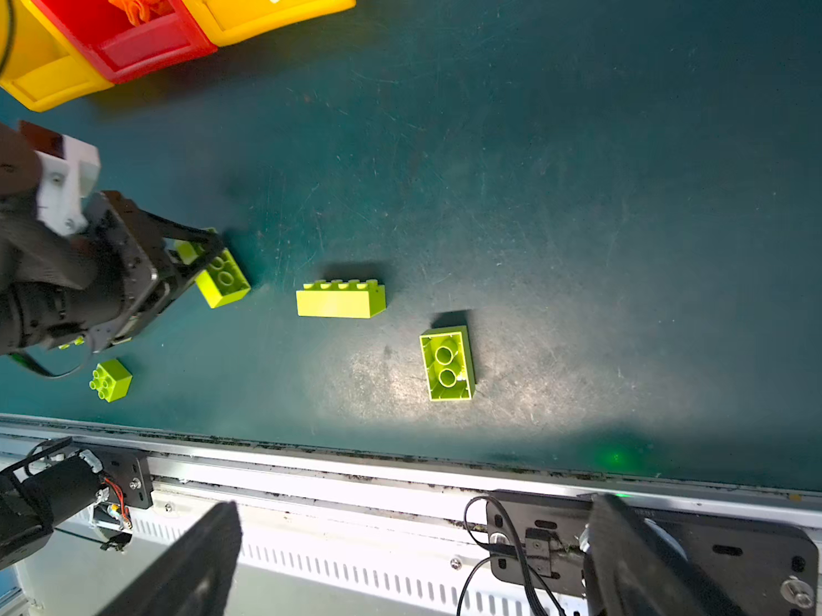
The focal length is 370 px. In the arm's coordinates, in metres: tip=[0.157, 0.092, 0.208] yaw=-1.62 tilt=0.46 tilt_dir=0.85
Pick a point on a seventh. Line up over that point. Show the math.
Seventh: at (223, 282)
Where the gripper would land: (494, 331)
Offset right in the image ≈ -0.238 m
Offset up in the image ≈ 0.026 m
Image right, in the arm's axes = (cos(yaw), sin(yaw)) = (cos(-1.62), sin(-1.62)) = (-0.049, -0.999)
Image up, in the arm's axes = (-sin(yaw), cos(yaw)) = (0.999, -0.049)
Move = offset right × image right + offset up × image up = -0.238 × (-0.049, -0.999) + 0.026 × (0.999, -0.049) = (0.038, 0.236) m
Goal = tip + move = (0.157, 0.092) + (0.038, 0.236) = (0.195, 0.328) m
Distance to move = √(0.038² + 0.236²) = 0.239 m
Lined up before the move (within 0.02 m)? 0.239 ≥ 0.02, so no
